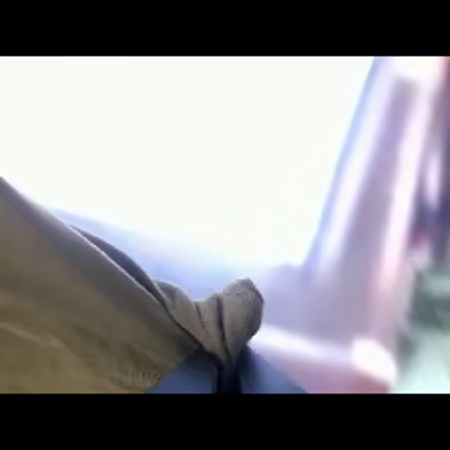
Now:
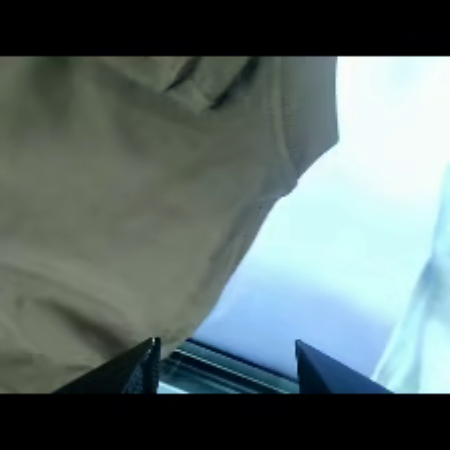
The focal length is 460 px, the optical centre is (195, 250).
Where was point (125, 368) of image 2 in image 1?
on the gripper
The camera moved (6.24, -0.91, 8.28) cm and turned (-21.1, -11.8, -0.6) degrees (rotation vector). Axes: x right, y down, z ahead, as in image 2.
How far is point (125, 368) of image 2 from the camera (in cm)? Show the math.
In image 1: it moves with the camera, so can't triangulate
Depth by eye ≈ 15.6 cm
